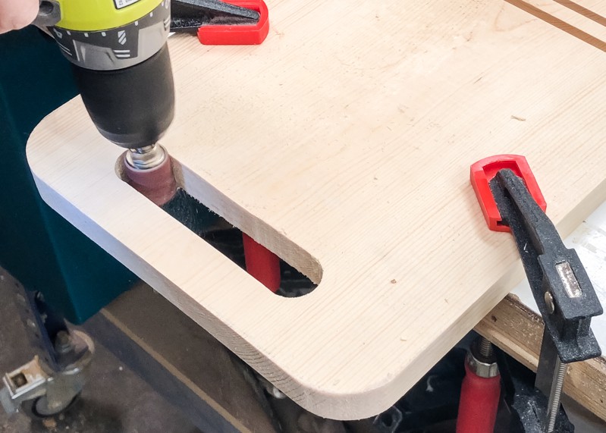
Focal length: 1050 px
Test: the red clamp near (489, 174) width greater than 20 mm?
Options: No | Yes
Yes

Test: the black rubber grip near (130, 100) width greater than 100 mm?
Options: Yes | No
No

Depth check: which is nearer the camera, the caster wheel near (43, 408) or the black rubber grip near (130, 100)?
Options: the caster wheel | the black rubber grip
the black rubber grip

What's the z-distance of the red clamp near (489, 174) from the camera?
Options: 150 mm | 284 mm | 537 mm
537 mm

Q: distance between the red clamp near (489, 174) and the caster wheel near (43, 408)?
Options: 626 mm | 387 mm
626 mm

